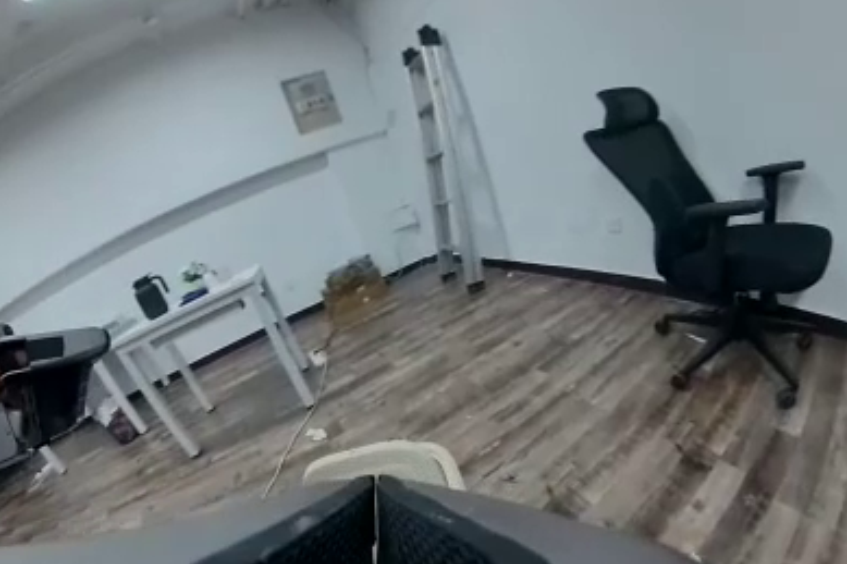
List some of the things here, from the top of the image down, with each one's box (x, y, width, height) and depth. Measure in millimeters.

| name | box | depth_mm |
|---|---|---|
| metal ladder | [403, 26, 83, 266] | 1954 |
| white table | [96, 266, 218, 191] | 2825 |
| black kettle | [133, 274, 35, 44] | 1486 |
| cardboard box | [324, 274, 66, 55] | 3088 |

